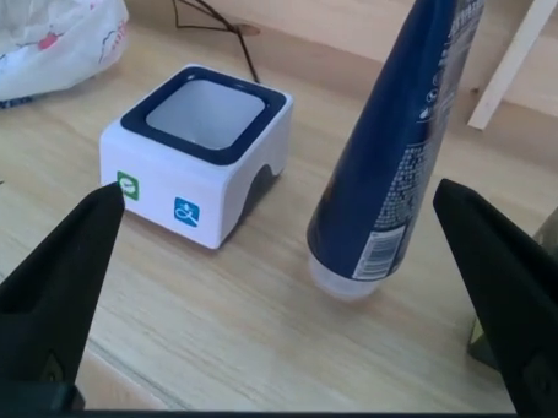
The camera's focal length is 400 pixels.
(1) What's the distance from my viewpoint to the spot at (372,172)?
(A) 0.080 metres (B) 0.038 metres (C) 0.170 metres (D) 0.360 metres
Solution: C
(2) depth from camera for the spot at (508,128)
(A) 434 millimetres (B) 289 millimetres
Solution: A
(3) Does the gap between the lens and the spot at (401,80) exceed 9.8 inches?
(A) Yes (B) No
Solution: B
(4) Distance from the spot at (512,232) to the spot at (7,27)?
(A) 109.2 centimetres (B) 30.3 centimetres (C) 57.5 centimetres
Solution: C
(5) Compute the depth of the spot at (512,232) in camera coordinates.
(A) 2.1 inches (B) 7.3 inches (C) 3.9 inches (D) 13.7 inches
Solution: C
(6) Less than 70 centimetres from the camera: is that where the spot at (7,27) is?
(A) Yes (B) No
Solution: A
